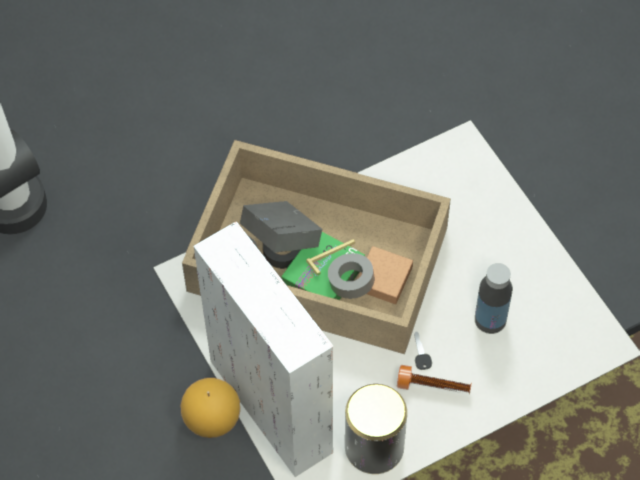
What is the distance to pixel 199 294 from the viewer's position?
6.888 feet

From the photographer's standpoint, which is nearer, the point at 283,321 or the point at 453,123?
the point at 283,321

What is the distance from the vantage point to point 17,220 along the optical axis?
83.79 inches

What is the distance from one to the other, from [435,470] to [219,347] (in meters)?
0.967

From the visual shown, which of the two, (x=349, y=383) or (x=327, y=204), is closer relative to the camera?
(x=349, y=383)

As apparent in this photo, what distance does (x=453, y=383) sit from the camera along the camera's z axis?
201.0 centimetres

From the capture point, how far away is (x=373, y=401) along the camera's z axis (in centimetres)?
190.0

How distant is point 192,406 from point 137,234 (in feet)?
1.000

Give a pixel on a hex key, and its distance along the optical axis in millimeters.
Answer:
(326, 254), 2091 millimeters

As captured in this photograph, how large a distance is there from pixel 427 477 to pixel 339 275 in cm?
85.6

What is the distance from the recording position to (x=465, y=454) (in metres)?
2.842

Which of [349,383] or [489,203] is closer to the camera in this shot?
[349,383]

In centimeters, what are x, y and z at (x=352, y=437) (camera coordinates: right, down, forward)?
(3.9, 23.5, 190.3)

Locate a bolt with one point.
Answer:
[428, 381]

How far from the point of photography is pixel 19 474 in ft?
6.482

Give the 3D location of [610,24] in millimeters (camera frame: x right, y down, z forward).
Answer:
(424, -314, 2334)

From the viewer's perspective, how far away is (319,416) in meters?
1.866

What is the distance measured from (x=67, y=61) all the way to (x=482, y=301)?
72.2 centimetres

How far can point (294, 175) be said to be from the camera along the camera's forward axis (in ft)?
7.039
